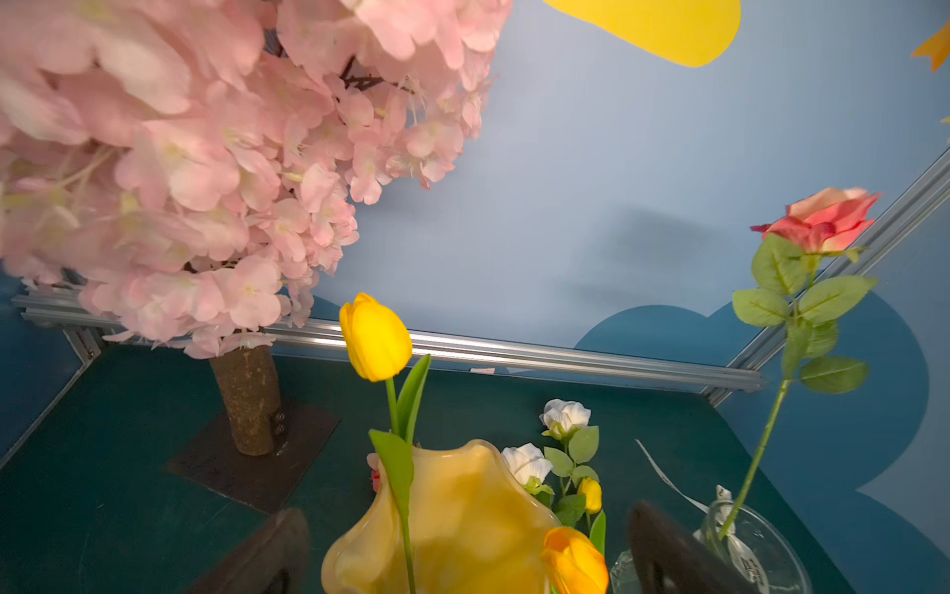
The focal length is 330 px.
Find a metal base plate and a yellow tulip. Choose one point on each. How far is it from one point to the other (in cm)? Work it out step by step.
Metal base plate: pixel (259, 481), depth ≈ 38.8 cm
Yellow tulip: pixel (377, 339), depth ≈ 16.4 cm
Offset in the image plane ≈ 26.2 cm
Depth offset = 38.8 - 16.4 = 22.4 cm
Distance = √(offset in the image plane² + depth offset²) = √(26.2² + 22.4²) = 34.5 cm
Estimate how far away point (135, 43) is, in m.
0.094
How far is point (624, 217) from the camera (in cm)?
48.5
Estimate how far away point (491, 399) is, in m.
0.567
